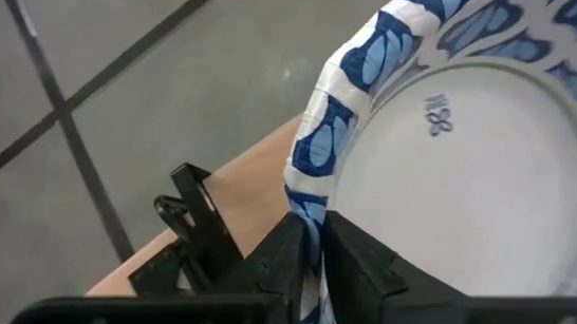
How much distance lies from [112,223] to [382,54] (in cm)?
153.8

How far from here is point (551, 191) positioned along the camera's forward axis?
0.165m

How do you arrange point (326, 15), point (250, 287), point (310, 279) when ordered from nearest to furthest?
point (250, 287), point (310, 279), point (326, 15)

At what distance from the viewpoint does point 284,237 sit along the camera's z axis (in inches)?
3.29

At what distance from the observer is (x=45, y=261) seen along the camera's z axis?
145.9cm

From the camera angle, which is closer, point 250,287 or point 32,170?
point 250,287

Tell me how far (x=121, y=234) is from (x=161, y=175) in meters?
0.294

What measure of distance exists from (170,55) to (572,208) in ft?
5.202

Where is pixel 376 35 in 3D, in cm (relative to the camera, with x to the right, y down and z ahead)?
(2.8, -4.0, 10.8)

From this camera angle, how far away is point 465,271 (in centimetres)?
15.8

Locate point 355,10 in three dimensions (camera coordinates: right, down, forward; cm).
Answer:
(26.1, -59.3, 134.2)

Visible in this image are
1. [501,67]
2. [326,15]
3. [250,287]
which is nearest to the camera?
[250,287]

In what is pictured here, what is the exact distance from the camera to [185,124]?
142.2 cm

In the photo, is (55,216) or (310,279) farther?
(55,216)

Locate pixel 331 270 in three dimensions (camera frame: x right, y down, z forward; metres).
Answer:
(0.011, 0.028, 0.088)

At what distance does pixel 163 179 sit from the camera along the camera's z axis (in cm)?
139.0

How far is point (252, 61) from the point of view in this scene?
1.408 metres

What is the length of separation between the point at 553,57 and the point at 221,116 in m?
1.305

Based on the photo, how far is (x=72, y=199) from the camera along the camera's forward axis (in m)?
1.491

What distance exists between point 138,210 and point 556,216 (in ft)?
4.729

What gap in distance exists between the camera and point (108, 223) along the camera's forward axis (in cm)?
141.6

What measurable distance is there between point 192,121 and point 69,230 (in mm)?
731

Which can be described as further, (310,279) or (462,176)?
(462,176)
